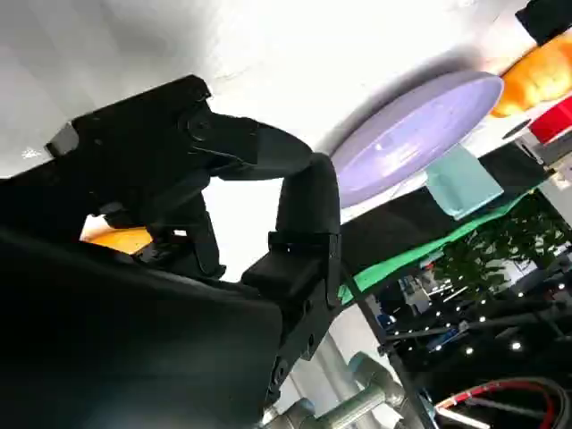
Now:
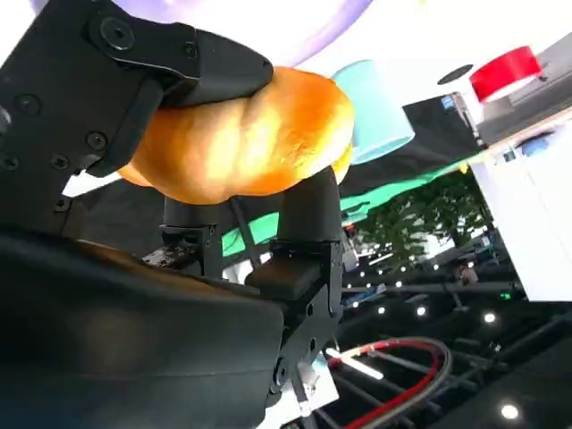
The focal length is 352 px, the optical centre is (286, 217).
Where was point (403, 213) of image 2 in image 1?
[472, 242]
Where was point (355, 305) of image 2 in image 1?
[438, 348]
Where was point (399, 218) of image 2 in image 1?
[469, 249]
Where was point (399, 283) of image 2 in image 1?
[482, 318]
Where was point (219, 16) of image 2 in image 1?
[382, 154]
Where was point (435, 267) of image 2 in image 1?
[520, 295]
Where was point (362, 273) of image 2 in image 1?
[438, 313]
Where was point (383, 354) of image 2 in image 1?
[484, 401]
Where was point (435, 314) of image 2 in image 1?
[534, 348]
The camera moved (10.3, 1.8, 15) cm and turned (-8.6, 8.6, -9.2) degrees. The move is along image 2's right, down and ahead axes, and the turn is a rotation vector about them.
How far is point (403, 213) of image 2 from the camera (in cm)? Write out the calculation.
Match in image 1: (472, 242)
Lens distortion: small
With the camera's turn undone = (472, 242) rotated by (8.6, -8.6, 9.2) degrees = (407, 213)
Shift in x = 407 − 403 = 4 px, too small to triangulate
Depth by eye ≈ 412.5 cm
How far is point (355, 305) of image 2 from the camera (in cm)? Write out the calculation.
Match in image 1: (438, 348)
Lens distortion: small
With the camera's turn undone = (438, 348) rotated by (8.6, -8.6, 9.2) degrees = (357, 302)
Shift in y = 302 − 305 = -3 px, too small to triangulate
Depth by eye ≈ 612.3 cm
